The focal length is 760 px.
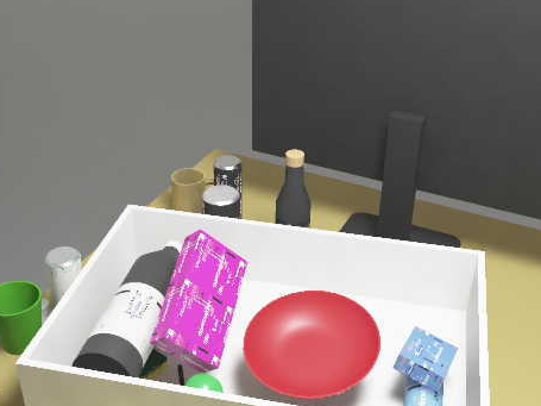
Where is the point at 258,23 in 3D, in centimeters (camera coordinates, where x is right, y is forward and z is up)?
(-2.1, 131.8, 30.9)

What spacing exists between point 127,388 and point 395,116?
618mm

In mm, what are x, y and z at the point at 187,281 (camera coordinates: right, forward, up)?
(-116, 1066, -110)

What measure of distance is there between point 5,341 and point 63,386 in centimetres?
21.2

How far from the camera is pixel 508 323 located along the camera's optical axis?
125.1cm

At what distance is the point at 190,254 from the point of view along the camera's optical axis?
3.588ft

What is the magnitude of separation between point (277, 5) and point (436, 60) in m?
0.283

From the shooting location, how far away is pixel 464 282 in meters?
1.242

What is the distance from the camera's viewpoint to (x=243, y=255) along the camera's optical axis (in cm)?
131.0

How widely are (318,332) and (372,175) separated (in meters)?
0.357

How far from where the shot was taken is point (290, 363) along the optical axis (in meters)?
1.083

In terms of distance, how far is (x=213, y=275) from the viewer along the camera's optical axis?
1103 millimetres

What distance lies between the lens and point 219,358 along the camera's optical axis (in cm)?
105.9

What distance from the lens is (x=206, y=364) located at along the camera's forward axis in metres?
1.050

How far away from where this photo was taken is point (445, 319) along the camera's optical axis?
1252mm

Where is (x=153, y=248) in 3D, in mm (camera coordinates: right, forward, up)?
(-205, 1344, -80)
